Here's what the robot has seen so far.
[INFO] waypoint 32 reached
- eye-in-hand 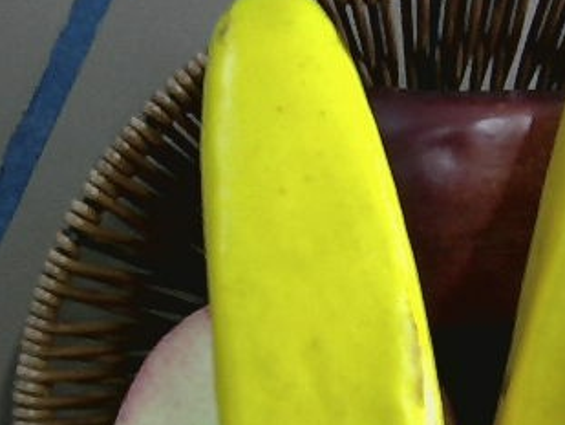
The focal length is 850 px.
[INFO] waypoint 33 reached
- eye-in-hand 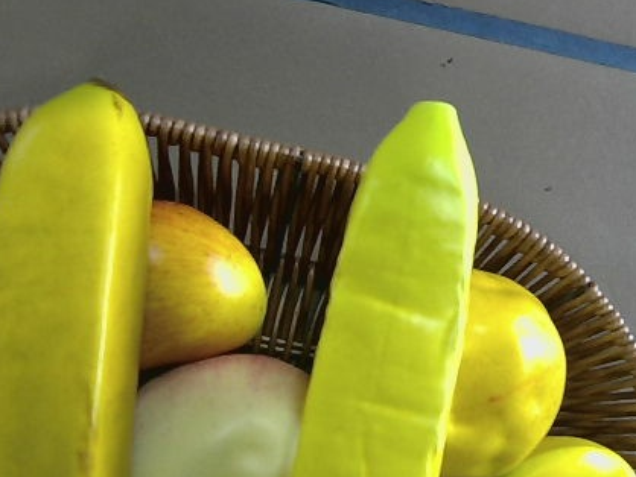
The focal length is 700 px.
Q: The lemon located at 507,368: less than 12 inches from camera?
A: Yep
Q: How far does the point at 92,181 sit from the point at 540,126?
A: 7.1 inches
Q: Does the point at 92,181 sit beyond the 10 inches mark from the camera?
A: Nope
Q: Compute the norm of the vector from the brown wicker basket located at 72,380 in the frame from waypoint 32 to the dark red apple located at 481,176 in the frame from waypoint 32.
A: 4.3 inches
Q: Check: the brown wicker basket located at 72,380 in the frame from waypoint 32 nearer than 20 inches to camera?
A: Yep
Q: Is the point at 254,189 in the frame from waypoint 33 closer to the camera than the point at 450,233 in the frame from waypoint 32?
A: Nope
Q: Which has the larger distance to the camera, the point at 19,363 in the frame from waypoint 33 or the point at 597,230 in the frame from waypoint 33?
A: The point at 597,230 in the frame from waypoint 33
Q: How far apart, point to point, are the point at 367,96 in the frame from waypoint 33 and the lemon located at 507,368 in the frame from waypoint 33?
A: 5.1 inches
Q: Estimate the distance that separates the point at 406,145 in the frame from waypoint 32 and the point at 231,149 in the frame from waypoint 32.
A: 2.4 inches
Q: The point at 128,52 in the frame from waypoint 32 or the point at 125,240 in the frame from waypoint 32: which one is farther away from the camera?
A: The point at 128,52 in the frame from waypoint 32
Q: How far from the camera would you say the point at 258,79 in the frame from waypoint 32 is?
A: 5.8 inches
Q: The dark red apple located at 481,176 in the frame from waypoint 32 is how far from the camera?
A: 7.3 inches
